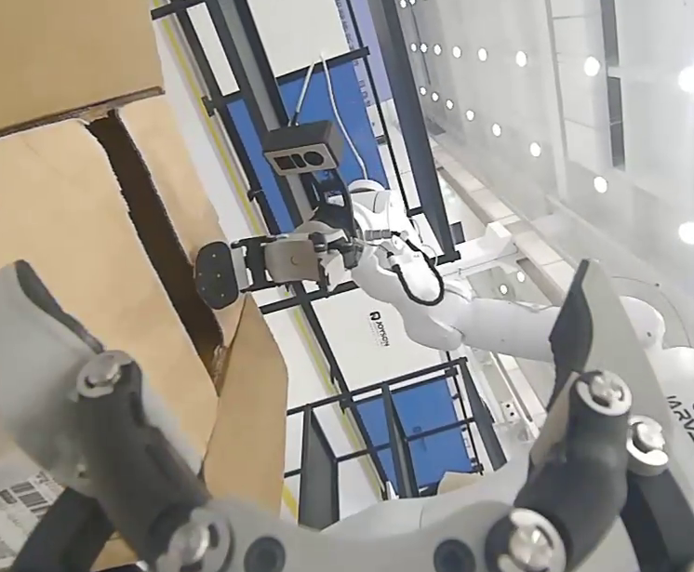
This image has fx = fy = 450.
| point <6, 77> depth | 204 millimetres |
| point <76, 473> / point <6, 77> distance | 212 millimetres |
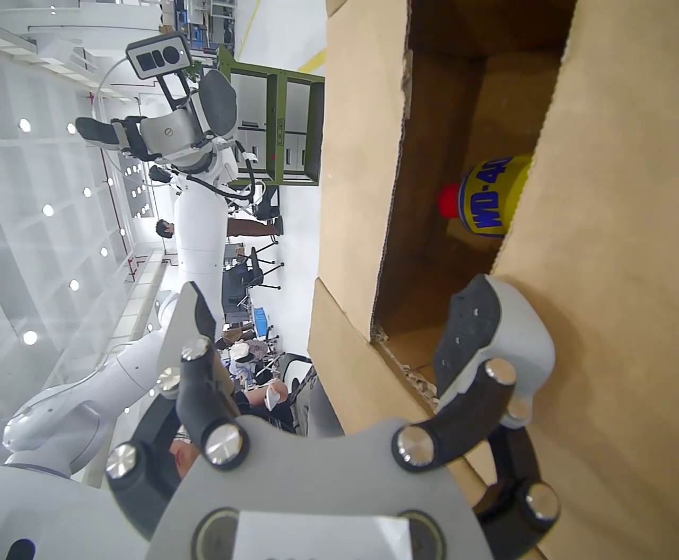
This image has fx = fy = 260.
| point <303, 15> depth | 2105 millimetres |
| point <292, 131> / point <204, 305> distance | 1989 millimetres |
